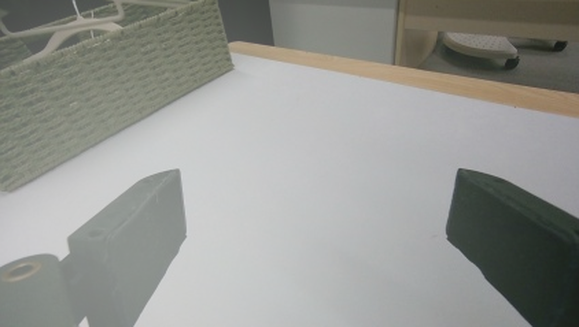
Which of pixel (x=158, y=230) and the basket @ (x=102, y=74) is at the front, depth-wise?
pixel (x=158, y=230)
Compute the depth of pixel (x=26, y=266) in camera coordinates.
60 millimetres
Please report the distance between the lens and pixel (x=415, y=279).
209 millimetres
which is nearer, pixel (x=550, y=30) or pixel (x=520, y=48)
pixel (x=550, y=30)
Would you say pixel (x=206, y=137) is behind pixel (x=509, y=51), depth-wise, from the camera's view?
no
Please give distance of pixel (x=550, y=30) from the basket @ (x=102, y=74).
1428 millimetres
